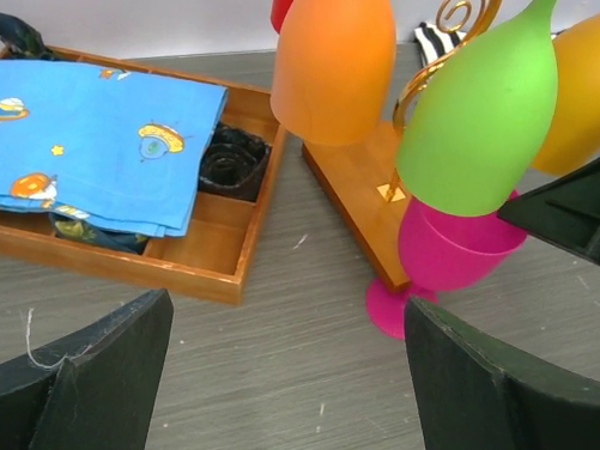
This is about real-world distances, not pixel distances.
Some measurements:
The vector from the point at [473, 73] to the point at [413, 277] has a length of 6 in.
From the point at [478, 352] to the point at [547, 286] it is 18 in.
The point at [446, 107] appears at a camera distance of 10 in.
